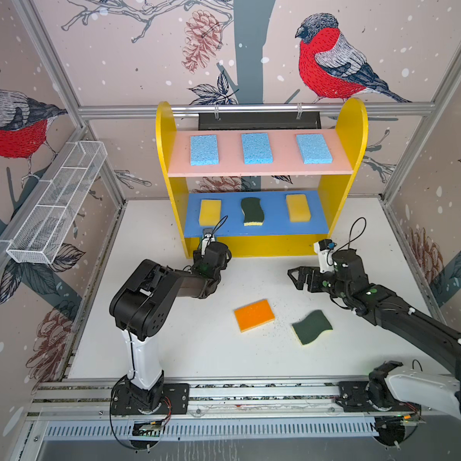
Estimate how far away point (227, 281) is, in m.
0.97
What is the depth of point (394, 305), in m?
0.58
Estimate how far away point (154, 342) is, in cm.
58.8
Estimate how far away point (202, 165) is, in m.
0.75
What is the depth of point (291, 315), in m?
0.90
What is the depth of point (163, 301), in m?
0.51
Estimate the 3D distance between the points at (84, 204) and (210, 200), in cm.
39.2
